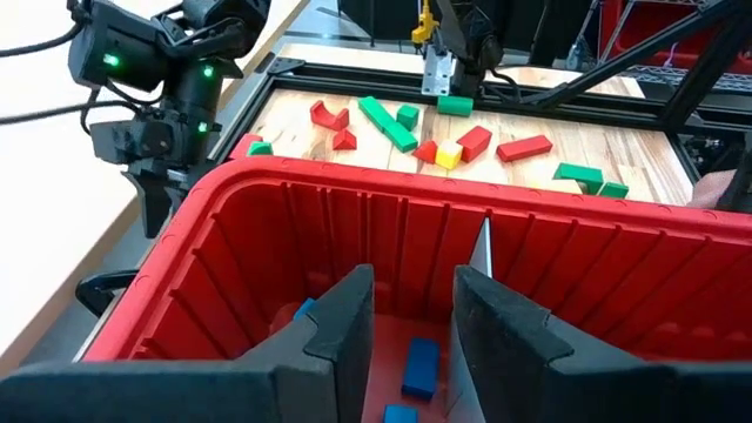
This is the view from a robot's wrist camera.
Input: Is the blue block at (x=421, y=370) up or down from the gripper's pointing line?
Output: Down
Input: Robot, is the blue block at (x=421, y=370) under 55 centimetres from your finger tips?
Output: Yes
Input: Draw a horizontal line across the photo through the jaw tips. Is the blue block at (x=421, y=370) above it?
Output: No
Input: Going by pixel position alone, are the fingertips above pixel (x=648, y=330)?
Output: Yes
